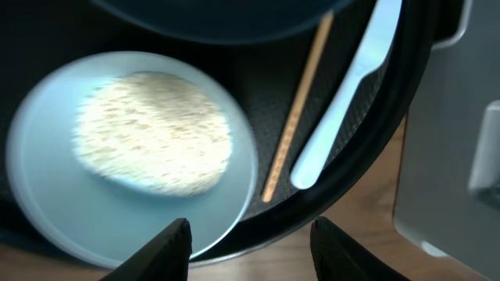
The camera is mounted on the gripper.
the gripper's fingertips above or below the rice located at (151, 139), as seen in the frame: below
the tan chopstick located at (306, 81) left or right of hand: right
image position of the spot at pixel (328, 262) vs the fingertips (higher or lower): lower
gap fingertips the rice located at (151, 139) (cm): 10
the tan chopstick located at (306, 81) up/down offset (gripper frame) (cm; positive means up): 3
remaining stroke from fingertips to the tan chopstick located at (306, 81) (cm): 11
